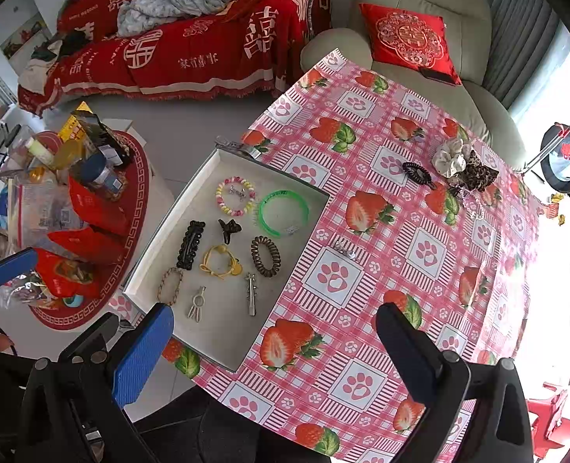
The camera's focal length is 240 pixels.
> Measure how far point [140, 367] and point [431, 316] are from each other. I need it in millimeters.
~407 millimeters
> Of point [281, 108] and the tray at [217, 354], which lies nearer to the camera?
Pretty sure it's the tray at [217, 354].
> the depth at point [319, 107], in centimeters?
Around 47.0 centimeters.
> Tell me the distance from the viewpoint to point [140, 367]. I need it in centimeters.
Looks like 7.2 centimeters.
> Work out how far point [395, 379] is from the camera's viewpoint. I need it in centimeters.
Roughly 29.8 centimeters.
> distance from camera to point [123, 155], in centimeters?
It's 61.2 centimeters away.
